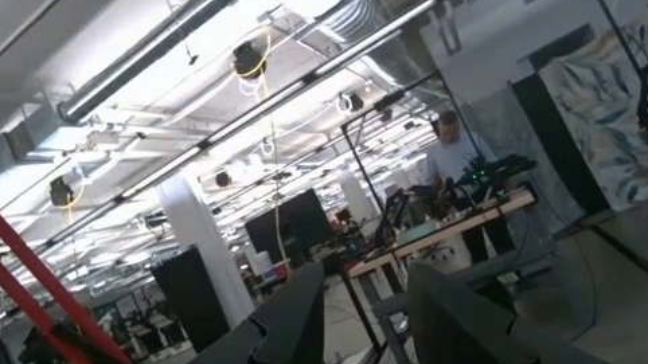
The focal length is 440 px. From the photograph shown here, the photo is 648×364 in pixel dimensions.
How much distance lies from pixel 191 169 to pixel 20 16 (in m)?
2.38

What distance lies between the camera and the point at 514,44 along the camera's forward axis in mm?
4444

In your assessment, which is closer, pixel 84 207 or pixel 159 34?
pixel 159 34

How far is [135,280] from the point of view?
15.217 ft

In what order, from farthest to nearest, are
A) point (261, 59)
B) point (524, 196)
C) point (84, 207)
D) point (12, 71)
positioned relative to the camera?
point (84, 207) → point (261, 59) → point (12, 71) → point (524, 196)

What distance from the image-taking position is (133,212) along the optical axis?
4734mm

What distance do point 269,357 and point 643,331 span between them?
285.1 centimetres

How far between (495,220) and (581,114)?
2.40 m

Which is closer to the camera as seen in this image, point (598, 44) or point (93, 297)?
point (598, 44)

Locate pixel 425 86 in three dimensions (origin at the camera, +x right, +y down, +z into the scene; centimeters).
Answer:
(106.2, -99.7, 463.4)

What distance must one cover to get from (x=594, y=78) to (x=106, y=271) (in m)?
5.37

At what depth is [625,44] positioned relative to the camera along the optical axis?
3.94 metres

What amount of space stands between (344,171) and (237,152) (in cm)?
119.4

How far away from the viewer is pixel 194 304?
3819 millimetres

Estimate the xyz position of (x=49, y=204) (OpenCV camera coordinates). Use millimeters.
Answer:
(-2799, 233, 4404)

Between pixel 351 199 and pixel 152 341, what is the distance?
2.58 meters

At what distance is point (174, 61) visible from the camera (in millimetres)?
3439

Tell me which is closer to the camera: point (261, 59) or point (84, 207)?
point (261, 59)

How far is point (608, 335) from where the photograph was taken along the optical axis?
7.726ft

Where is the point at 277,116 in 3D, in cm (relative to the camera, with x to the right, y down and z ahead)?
(-49.5, -69.6, 469.5)

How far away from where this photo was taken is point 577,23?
4301mm

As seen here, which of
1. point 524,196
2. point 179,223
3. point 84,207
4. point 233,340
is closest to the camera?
point 233,340

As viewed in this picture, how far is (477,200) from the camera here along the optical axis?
9.523 feet
